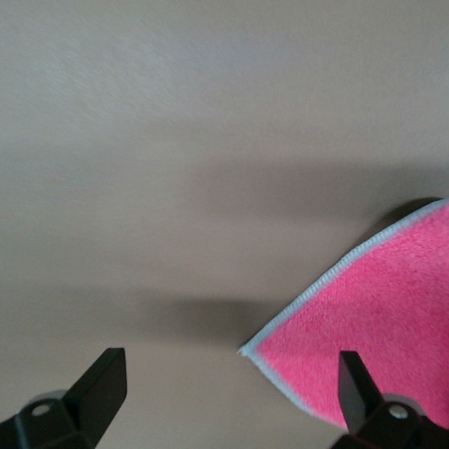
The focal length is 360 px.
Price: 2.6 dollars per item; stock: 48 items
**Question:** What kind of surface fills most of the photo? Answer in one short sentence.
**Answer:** It is a plain, smooth, greyish-beige surface.

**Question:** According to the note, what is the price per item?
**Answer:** 2.6 dollars

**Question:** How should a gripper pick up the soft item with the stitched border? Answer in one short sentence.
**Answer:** Pinch it gently by a corner or raised edge and lift slowly.

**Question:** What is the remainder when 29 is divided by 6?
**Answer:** 5

**Question:** Should you shift left or right to be lined up with the towel at pixel (427, 309)? Reply in plain English.
**Answer:** I'd say right.

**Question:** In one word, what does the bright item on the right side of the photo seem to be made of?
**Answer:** Fabric

**Question:** Estimate the camera's range to the towel at pixel (427, 309). No need to be exact. Reply in plain English.
**Answer:** 210 mm.

